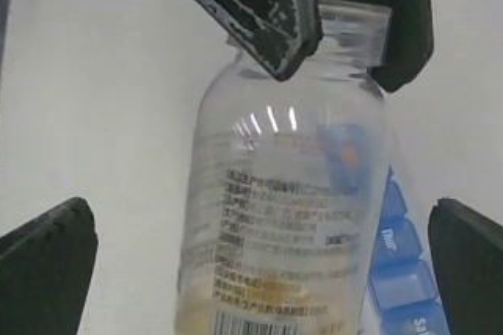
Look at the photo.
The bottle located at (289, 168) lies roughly 16 millimeters from the fingertips.
